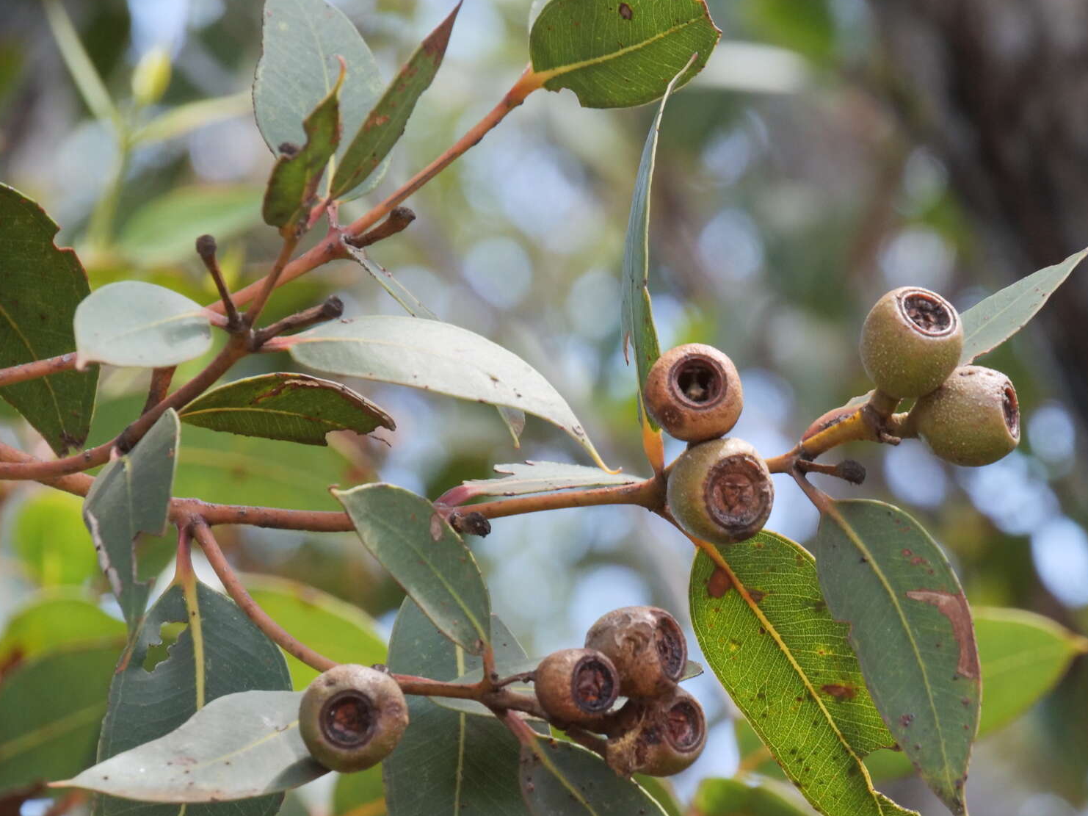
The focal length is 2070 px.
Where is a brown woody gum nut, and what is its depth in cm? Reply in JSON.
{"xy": [695, 393], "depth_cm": 27.8}
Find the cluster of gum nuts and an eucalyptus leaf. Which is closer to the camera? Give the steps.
Cluster of gum nuts: at (563, 694), depth ~ 27.4 cm
Eucalyptus leaf: at (800, 687), depth ~ 30.3 cm
Compare the depths: 27.4 < 30.3
Closer to the camera: cluster of gum nuts
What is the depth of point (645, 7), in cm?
31.1
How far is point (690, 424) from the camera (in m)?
0.275
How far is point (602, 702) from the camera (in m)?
0.276
